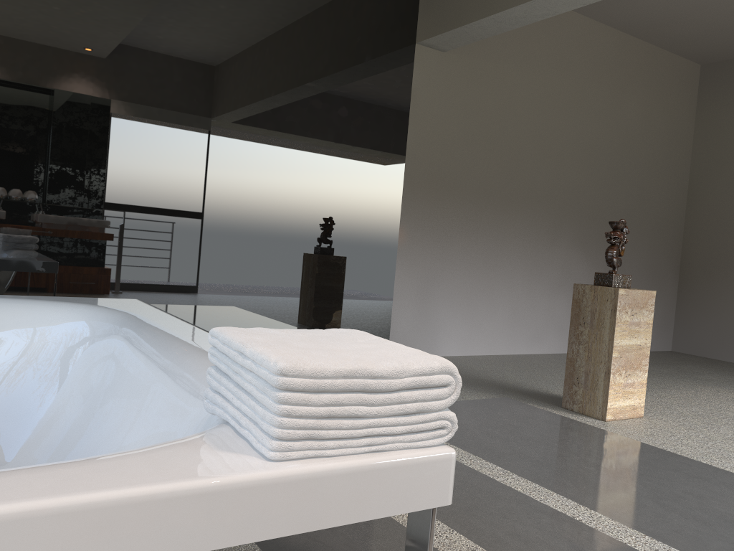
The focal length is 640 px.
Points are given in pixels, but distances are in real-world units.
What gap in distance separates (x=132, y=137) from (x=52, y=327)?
177 cm

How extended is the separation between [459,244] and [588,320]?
1712mm

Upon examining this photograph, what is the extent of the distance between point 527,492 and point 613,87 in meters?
4.77

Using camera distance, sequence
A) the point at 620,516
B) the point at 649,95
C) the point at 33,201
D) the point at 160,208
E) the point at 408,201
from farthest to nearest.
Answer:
1. the point at 649,95
2. the point at 408,201
3. the point at 160,208
4. the point at 33,201
5. the point at 620,516

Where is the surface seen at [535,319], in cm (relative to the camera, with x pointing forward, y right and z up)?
(555, 147, -44)

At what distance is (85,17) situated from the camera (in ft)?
11.3

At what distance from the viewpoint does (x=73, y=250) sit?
11.5 ft

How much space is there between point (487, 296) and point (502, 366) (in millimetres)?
692

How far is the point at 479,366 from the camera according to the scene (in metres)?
4.65

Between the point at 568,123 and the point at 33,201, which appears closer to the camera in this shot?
the point at 33,201

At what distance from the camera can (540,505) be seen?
81.9 inches

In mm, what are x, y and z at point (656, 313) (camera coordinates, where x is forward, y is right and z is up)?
(6519, 2966, -451)

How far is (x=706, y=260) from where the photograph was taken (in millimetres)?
6457

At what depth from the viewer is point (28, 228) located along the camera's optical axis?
3.37 meters

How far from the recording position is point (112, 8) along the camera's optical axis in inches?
138

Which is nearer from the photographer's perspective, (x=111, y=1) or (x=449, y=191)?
(x=111, y=1)

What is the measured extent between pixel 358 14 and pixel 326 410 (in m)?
4.02

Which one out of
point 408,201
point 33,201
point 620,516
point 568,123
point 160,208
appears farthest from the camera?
point 568,123

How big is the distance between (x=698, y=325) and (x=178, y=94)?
18.0 feet

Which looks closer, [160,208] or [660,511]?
[660,511]

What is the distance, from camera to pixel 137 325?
6.35 feet

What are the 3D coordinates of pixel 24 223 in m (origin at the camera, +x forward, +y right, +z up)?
(3.36, -1.81, 0.24)

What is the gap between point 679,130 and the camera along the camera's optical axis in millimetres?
6501
